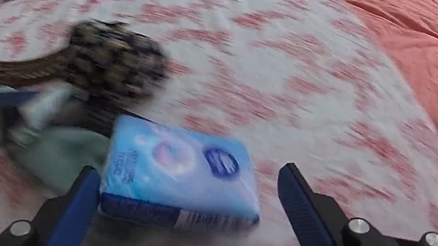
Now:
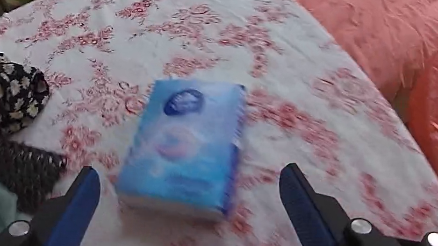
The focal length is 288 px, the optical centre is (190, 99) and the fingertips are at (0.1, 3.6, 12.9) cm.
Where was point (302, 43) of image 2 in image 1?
[392, 91]
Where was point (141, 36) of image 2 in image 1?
[260, 48]
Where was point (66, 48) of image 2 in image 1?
[179, 37]
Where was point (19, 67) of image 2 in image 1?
[149, 42]
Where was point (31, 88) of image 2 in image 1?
[157, 66]
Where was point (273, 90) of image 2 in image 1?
[375, 125]
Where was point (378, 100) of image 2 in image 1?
out of view
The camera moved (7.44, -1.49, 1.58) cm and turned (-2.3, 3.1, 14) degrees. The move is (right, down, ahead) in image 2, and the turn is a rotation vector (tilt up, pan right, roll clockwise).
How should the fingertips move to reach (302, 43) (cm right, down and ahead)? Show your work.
Match in image 1: (392, 91)
Lens distortion: too large to triangulate
Depth: about 19.6 cm
Right of the camera: about 8.1 cm
Down from the camera: about -4.1 cm
From the fingertips = (right, down, depth) - fingertips = (8.1, -4.1, 19.6) - (0.1, 3.6, 12.9) = (8.0, -7.7, 6.7) cm
Between the fingers? no
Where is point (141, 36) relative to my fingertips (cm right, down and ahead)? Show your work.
Match in image 1: (260, 48)
Lens distortion: small
With the camera's turn undone = (260, 48) rotated by (2.3, -3.1, -14) degrees = (229, 23)
Parallax in x = 229 - 141 = 88 px
Pixels from centre = 229 - 190 = 39 px
Depth = (focal length * move right - pixels from centre * move ahead) / parallax = (288 * 7.44 - 39 * 1.58) / 88 = (2142.72 - 61.62) / 88 = 2081.1 / 88 = 23.6 cm
Right of the camera: about -4.2 cm
Down from the camera: about -5.3 cm
From the fingertips = (right, down, depth) - fingertips = (-4.2, -5.3, 23.6) - (0.1, 3.6, 12.9) = (-4.3, -8.9, 10.7) cm
Between the fingers? no
